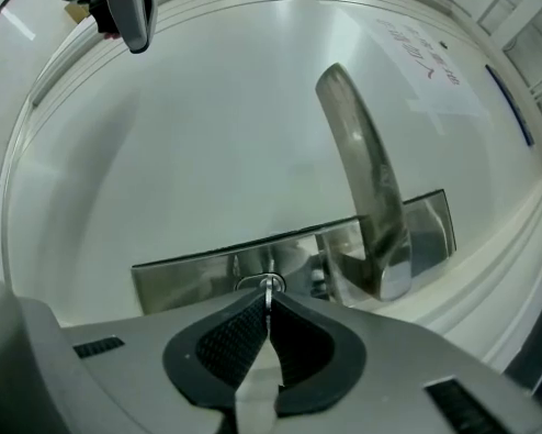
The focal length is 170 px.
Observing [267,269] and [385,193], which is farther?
[267,269]

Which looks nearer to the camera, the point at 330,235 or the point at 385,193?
the point at 385,193

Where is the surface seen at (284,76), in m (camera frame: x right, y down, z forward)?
(0.015, -0.163, 0.156)

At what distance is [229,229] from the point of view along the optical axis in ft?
0.469

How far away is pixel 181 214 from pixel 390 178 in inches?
6.48

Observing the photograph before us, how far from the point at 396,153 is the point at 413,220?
0.071 meters

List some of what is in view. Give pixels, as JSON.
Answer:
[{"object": "key", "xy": [270, 285]}]

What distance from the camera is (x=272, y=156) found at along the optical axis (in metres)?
0.148

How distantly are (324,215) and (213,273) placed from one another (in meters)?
0.107

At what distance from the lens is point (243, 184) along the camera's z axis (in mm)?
147

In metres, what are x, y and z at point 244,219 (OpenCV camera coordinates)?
(-0.023, 0.002, 0.143)

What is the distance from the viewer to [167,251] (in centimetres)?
14.5

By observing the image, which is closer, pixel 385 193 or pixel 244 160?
pixel 385 193

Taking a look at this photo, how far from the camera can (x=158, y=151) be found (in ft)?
0.514

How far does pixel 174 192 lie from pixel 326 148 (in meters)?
0.154

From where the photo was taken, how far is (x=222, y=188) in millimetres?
148

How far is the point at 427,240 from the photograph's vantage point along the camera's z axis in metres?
0.124

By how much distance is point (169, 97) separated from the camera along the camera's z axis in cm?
16.3
